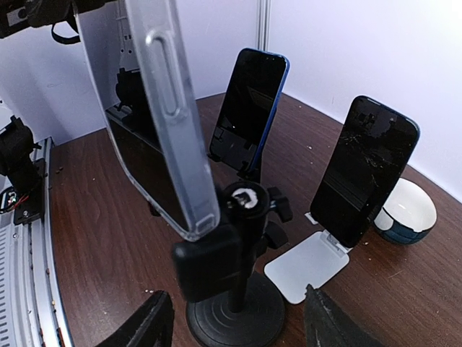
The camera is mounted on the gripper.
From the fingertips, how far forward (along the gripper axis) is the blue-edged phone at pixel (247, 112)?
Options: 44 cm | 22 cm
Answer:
22 cm
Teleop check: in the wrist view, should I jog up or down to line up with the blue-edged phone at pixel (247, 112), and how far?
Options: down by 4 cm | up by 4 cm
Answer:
up by 4 cm
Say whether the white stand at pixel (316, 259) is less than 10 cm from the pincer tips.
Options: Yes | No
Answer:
No
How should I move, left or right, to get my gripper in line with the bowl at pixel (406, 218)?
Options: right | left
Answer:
right
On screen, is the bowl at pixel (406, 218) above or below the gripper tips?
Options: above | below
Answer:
above
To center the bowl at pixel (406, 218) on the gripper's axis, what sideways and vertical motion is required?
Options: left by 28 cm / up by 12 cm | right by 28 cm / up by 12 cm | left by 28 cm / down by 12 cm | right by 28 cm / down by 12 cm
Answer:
right by 28 cm / down by 12 cm
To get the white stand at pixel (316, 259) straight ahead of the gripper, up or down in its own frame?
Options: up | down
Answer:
down
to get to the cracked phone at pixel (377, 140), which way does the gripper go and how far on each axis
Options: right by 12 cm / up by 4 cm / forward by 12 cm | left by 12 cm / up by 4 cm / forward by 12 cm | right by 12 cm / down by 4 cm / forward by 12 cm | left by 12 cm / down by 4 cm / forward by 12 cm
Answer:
right by 12 cm / up by 4 cm / forward by 12 cm
